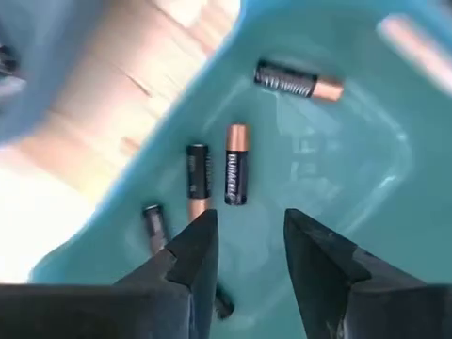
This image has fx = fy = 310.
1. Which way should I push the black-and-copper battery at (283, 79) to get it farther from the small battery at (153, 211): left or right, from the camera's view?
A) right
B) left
A) right
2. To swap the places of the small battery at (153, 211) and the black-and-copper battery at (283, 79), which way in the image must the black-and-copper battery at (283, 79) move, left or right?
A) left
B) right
A) left
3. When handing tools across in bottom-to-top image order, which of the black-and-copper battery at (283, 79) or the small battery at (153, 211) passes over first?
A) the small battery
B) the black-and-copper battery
A) the small battery
